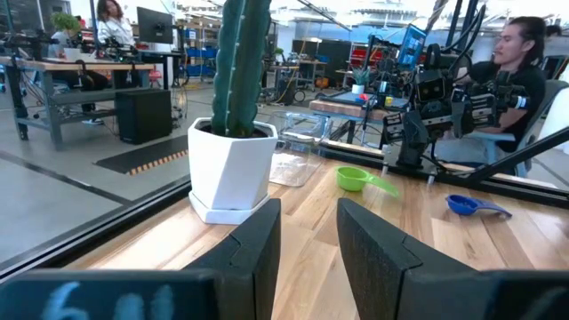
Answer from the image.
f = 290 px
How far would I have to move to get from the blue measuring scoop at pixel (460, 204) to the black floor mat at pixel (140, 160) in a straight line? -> about 3.098 meters
